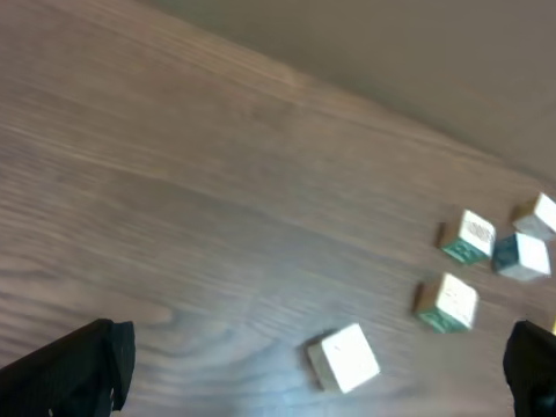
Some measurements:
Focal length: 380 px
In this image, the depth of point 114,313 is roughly 0.238 m.
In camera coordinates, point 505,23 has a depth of 0.286 m.
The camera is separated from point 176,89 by 0.323 m.
